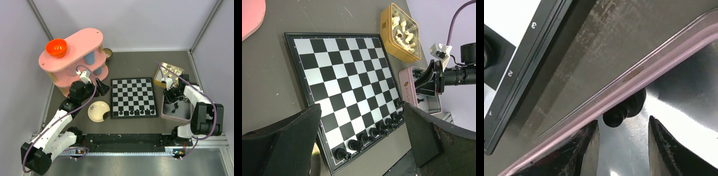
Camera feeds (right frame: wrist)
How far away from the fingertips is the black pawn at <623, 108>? approx 9 mm
